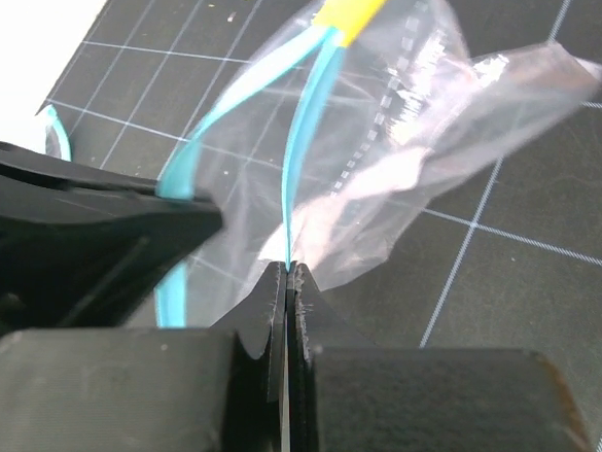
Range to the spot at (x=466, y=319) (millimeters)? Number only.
263
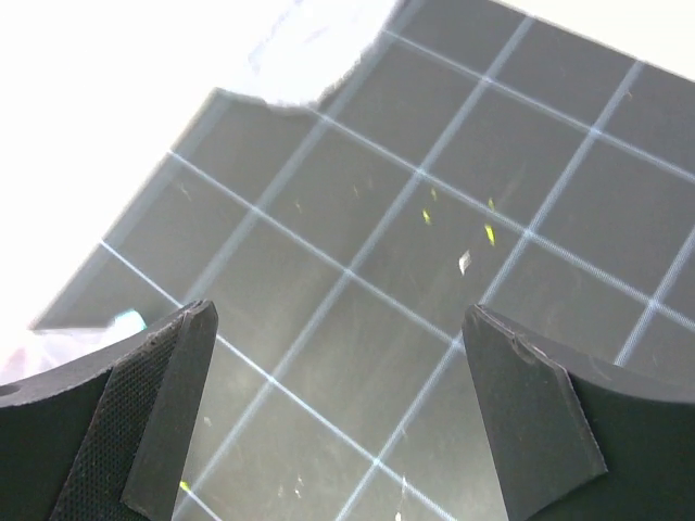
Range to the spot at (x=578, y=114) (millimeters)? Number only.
361
